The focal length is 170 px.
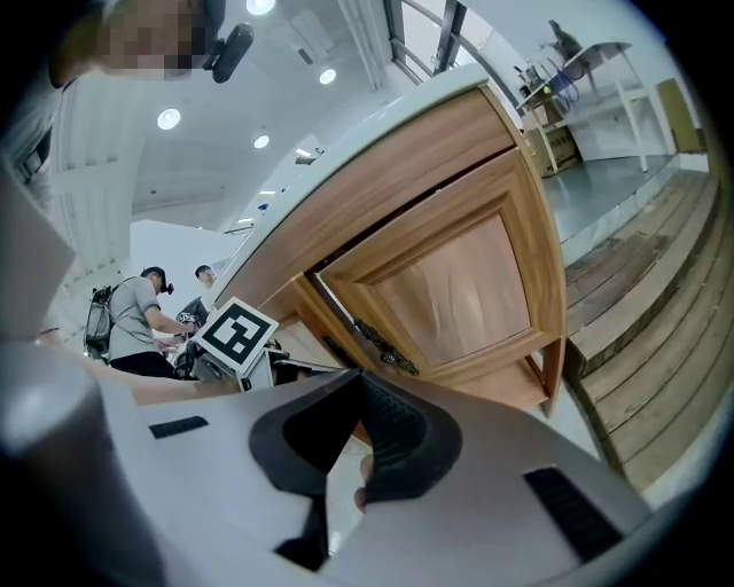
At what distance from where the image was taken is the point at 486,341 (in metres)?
0.22

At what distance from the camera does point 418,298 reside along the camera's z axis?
21.5 centimetres

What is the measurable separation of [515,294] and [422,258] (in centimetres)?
13.5

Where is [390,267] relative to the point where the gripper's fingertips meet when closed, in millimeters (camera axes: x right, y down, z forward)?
(38, -78, 96)

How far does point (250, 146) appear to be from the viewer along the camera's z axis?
3.96 meters

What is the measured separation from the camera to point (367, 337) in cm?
24.8

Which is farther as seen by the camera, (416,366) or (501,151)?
(416,366)

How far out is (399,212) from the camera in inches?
6.87

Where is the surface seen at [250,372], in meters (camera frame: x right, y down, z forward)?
(-0.106, 0.078, 0.136)

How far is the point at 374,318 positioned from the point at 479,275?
0.14 m

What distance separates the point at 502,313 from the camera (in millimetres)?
198

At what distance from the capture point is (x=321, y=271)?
0.721 ft

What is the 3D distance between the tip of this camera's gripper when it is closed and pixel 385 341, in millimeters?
144

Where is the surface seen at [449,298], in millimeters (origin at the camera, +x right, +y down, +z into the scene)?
(107, 12, 207)

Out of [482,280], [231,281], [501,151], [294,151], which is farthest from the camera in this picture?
[294,151]

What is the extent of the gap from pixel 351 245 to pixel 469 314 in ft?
0.58

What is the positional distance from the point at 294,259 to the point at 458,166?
0.22 metres

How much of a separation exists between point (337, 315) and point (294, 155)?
280.69 inches

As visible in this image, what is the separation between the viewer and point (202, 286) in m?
1.68

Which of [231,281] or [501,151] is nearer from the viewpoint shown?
[501,151]

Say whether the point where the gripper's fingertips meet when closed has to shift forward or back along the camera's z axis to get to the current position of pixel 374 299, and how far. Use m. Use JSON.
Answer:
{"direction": "forward", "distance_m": 0.116}

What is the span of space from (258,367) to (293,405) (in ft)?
0.37

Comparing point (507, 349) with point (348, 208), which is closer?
point (348, 208)

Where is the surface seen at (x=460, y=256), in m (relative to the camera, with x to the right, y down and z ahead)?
(0.109, -0.037, 0.181)

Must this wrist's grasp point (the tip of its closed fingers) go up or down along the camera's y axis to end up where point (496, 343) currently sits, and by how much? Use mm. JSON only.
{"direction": "down", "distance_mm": 30}

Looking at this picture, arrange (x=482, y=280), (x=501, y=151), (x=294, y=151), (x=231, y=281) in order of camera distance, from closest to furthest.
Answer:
(x=501, y=151), (x=482, y=280), (x=231, y=281), (x=294, y=151)

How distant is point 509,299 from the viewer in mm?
188
